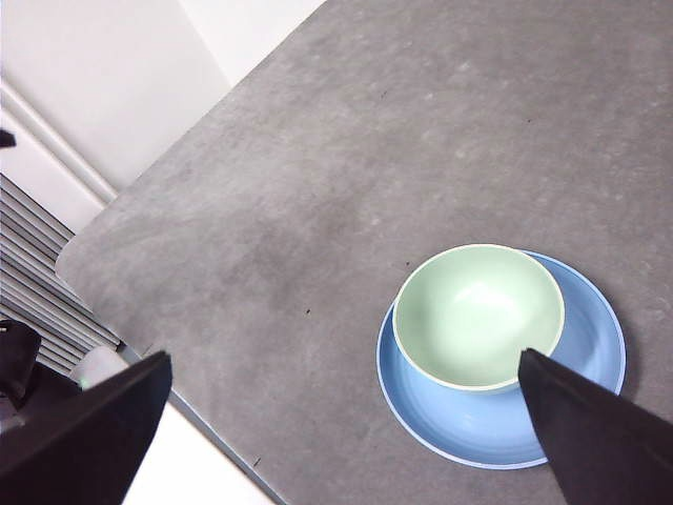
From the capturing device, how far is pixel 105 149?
1.234 meters

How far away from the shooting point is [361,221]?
0.574 m

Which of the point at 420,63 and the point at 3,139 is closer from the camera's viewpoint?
the point at 3,139

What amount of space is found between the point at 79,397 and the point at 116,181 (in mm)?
1336

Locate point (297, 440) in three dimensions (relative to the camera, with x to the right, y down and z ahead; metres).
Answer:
(-0.044, 0.174, 0.437)

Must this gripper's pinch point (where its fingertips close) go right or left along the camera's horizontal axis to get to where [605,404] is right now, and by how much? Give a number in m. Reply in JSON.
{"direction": "right", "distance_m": 0.049}

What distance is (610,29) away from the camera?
0.621 m

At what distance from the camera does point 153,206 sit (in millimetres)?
754

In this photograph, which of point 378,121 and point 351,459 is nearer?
point 351,459

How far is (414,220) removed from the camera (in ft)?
1.789

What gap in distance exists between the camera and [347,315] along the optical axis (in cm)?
49.9

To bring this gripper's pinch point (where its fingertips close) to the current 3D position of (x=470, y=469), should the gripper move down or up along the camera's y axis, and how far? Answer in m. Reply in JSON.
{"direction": "down", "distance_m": 0.142}

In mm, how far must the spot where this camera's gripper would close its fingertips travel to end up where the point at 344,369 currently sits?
351

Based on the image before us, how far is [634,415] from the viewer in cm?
8.6

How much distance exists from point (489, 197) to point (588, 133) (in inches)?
5.19

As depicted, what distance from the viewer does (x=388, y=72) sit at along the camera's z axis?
29.36 inches

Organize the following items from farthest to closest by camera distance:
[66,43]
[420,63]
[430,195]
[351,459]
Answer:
1. [66,43]
2. [420,63]
3. [430,195]
4. [351,459]

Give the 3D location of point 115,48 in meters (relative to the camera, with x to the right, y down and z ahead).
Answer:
(-0.549, -0.484, 1.139)

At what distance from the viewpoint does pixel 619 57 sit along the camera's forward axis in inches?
22.98

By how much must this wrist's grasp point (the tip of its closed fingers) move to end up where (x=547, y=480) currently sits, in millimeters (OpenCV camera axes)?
(148, 139, 228)

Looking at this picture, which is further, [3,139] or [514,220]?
[514,220]

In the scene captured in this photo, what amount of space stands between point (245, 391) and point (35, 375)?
219 mm

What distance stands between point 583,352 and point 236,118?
2.176 ft

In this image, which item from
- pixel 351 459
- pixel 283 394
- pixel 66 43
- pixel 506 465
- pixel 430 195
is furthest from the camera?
pixel 66 43

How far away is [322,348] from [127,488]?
385 mm

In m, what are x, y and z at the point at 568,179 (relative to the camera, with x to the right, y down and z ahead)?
(0.236, -0.076, 0.503)

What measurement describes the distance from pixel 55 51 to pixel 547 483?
1.241 meters
